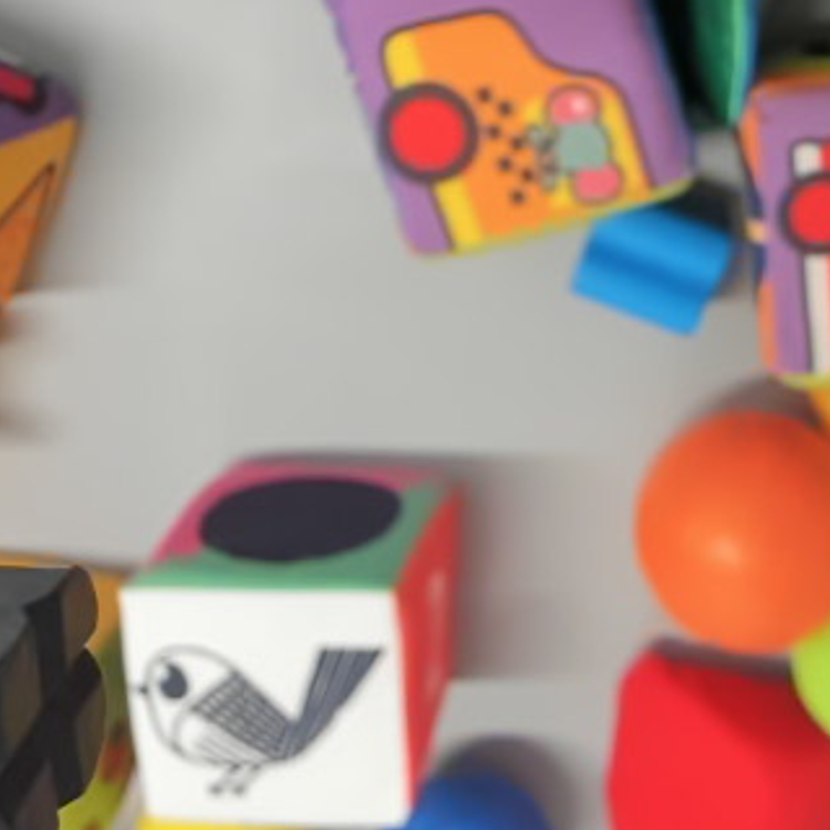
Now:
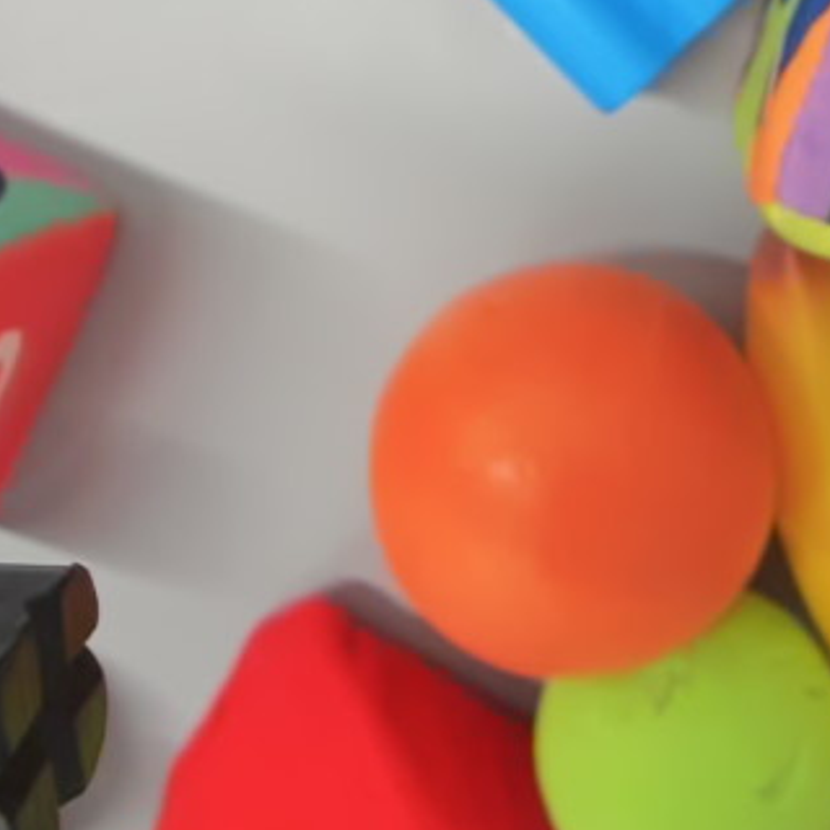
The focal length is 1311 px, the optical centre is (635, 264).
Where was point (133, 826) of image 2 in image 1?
[597, 825]
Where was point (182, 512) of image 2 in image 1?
[552, 632]
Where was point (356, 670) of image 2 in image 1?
[684, 685]
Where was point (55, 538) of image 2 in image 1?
[488, 673]
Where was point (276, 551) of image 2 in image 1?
[612, 635]
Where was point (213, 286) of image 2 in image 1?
[519, 500]
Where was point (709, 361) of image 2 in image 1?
[795, 448]
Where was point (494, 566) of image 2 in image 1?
[725, 599]
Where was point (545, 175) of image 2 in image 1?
[673, 368]
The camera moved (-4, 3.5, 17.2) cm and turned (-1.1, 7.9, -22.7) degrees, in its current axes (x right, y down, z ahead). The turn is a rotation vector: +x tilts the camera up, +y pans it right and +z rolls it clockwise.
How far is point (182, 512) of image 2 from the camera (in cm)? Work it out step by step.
Same point in image 1: (552, 632)
Lens distortion: small
Corrected for the turn = (552, 632) rotated by (1.1, -7.9, 22.7) degrees = (238, 517)
Shift in x = 238 − 182 = 56 px
Pixels from centre = 238 − 635 = -397 px
Depth = (focal length × move right − pixels from centre × move ahead) / shift = (1311 × (-4) − (-397) × 17.2) / 56 = (-5244 − (-6828.4)) / 56 = 1584.4 / 56 = 28.3 cm
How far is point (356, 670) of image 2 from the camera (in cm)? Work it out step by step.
Same point in image 1: (684, 685)
Lens distortion: small
Corrected for the turn = (684, 685) rotated by (1.1, -7.9, 22.7) degrees = (345, 614)
Shift in y = 614 − 670 = -56 px
Pixels from centre = 614 − 264 = 350 px
Depth = (focal length × move down − pixels from centre × move ahead) / shift = (1311 × 3.5 − 350 × 17.2) / (-56) = (4588.5 − 6020) / (-56) = -1431.5 / (-56) = 25.6 cm
